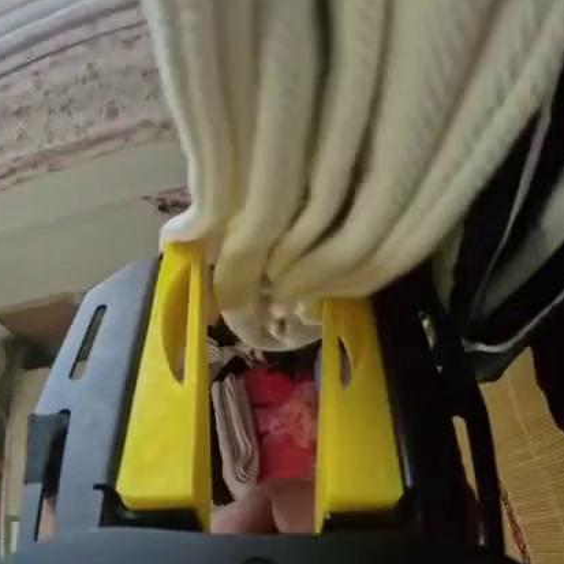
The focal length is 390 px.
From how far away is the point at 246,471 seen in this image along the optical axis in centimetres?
162.4

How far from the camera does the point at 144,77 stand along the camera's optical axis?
129.2 cm

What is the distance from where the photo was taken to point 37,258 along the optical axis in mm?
2097

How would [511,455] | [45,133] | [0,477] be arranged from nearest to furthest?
[511,455] < [45,133] < [0,477]

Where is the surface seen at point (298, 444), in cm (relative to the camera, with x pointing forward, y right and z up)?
(167.7, 7.6, -74.1)

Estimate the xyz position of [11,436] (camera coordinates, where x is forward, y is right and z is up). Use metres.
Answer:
(2.141, -1.857, -1.041)

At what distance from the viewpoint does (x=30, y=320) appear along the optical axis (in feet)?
8.090

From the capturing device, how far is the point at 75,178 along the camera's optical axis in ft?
5.450

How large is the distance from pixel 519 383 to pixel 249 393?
5.657 ft

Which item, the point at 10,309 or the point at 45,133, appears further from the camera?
the point at 10,309

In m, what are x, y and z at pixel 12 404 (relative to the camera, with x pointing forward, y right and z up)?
(2.278, -1.918, -0.858)

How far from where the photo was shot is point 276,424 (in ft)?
5.527

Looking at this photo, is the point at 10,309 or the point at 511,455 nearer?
the point at 511,455

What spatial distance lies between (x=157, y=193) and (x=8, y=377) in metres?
1.822

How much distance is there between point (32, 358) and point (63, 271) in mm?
1001

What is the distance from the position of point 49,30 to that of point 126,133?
545 mm

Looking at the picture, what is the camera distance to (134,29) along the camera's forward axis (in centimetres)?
121.5

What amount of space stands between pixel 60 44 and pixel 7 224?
103.1 cm

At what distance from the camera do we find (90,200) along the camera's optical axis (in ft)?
5.793

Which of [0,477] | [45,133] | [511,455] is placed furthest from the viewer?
[0,477]

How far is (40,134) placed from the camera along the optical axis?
1.319 meters

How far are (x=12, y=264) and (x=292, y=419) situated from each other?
6.315 ft
